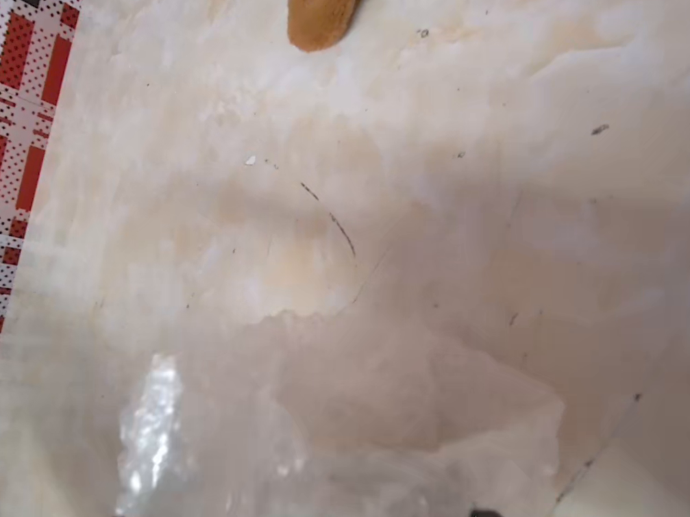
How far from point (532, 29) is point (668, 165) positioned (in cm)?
6.1

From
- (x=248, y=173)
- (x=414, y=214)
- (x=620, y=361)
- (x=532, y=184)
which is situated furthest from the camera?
(x=248, y=173)

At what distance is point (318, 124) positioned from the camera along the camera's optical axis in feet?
0.707

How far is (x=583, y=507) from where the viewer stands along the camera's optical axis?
128 mm

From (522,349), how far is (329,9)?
150 mm

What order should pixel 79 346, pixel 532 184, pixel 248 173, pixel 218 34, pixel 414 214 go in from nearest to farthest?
pixel 532 184
pixel 414 214
pixel 248 173
pixel 218 34
pixel 79 346

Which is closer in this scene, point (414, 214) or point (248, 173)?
point (414, 214)

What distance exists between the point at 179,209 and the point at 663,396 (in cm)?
24.4

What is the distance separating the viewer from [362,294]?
183mm

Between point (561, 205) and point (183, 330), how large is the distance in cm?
19.4

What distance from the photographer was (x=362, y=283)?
0.603ft

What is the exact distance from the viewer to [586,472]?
12.9 centimetres

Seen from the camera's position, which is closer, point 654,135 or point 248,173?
point 654,135

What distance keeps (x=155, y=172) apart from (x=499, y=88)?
224 millimetres

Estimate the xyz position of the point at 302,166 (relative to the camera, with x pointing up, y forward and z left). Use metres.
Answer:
(0.039, 0.217, 0.021)

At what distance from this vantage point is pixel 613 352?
0.432 feet

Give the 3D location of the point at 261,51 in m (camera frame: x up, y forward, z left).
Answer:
(0.103, 0.253, 0.047)

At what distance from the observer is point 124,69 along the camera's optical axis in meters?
0.361

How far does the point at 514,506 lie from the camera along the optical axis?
0.138m

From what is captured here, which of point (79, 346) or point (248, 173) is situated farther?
point (79, 346)

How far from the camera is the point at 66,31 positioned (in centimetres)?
50.3

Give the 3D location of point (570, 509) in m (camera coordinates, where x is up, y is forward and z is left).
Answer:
(-0.065, 0.129, -0.061)

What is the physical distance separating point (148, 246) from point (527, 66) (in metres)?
0.233
